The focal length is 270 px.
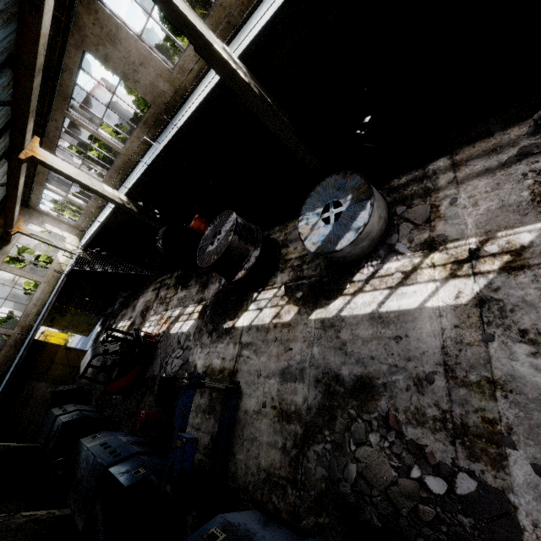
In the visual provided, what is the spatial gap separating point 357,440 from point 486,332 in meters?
2.75

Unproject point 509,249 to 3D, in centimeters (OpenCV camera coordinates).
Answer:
(399, -35, 452)

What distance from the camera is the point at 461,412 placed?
408 centimetres

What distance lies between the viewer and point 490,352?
13.6ft

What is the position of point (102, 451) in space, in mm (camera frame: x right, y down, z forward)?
(-5239, 5661, 8445)

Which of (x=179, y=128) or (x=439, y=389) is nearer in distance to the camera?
(x=439, y=389)

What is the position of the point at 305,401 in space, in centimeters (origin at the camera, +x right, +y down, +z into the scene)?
(78, 291, 604)

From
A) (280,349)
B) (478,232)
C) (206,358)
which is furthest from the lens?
(206,358)

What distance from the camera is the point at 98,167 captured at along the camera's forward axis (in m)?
22.5

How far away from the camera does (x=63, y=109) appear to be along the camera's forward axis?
12.4 meters

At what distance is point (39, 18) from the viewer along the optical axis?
6.51 metres

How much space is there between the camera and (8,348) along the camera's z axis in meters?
18.8

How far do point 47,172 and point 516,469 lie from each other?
23.4 m

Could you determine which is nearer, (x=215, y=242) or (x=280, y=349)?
(x=280, y=349)

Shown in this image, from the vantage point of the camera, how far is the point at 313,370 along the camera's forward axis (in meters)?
6.23

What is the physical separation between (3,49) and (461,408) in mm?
16828

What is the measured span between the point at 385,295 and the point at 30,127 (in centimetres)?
1343

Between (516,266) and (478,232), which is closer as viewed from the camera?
(516,266)

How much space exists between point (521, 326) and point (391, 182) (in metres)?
4.29

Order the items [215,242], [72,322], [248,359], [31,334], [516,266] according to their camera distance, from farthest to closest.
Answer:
[72,322] > [31,334] > [215,242] > [248,359] > [516,266]

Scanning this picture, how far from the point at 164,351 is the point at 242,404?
6.21m

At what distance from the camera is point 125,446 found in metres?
8.57

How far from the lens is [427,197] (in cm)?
602
